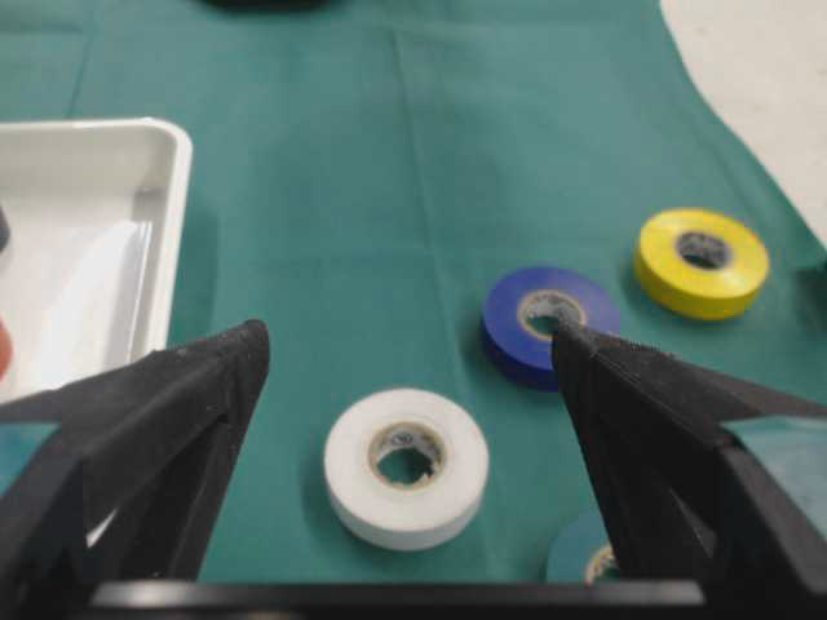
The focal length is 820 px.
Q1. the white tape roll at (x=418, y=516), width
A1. 7.4 cm.

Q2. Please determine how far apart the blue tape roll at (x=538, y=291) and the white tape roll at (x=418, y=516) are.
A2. 15.5 cm.

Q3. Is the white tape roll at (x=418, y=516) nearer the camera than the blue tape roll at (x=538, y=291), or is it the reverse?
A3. The white tape roll.

